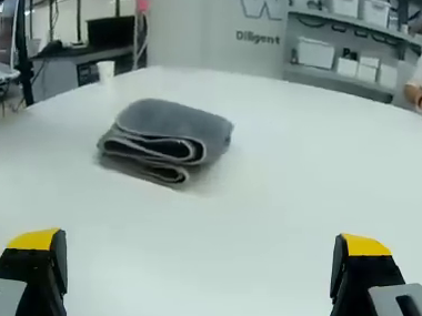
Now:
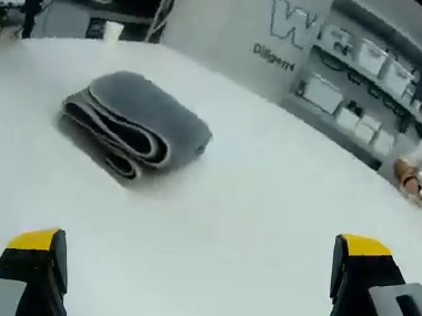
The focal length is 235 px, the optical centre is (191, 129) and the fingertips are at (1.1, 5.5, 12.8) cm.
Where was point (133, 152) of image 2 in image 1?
[176, 159]
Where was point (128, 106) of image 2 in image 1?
[155, 126]
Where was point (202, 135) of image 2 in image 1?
[225, 128]
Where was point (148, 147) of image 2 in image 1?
[187, 151]
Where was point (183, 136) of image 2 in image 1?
[211, 133]
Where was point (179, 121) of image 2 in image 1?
[201, 122]
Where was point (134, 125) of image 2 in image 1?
[167, 138]
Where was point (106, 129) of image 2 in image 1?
[145, 150]
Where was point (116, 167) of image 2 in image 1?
[164, 178]
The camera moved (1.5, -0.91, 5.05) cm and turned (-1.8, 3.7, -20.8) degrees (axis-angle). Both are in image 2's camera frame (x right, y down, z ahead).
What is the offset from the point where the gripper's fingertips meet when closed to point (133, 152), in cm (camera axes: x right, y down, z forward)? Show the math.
In image 1: (176, 159)
Lens distortion: small
With the camera's turn undone = (176, 159) rotated by (1.8, -3.7, 20.8) degrees = (153, 142)
Parallax in x = 153 − 133 = 20 px
Pixels from centre = 153 − 191 = -38 px
Depth = (focal length × move right − pixels from centre × move ahead) ÷ parallax = (235 × 1.5 − (-38) × 5.05) ÷ 20 = (352.5 − (-191.9)) ÷ 20 = 544.4 ÷ 20 = 27.2 cm
Right of the camera = (x − centre x) × depth ÷ focal length = (133 − 191) × 27.2 ÷ 235 = -6.7 cm
Down from the camera = (y − centre y) × depth ÷ focal length = (152 − 129) × 27.2 ÷ 235 = 2.7 cm
From the fingertips = (right, down, depth) − fingertips = (-6.7, 2.7, 27.2) − (1.1, 5.5, 12.8) = (-7.8, -2.8, 14.4) cm
Between the fingers? no
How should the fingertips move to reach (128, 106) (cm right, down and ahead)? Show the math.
In image 1: (155, 126)
Lens distortion: too large to triangulate
Depth by eye ≈ 30.7 cm
Right of the camera ≈ -8.5 cm
Down from the camera ≈ -3.0 cm
From the fingertips = (right, down, depth) − fingertips = (-8.5, -3.0, 30.7) − (1.1, 5.5, 12.8) = (-9.6, -8.5, 17.9) cm
Between the fingers? no
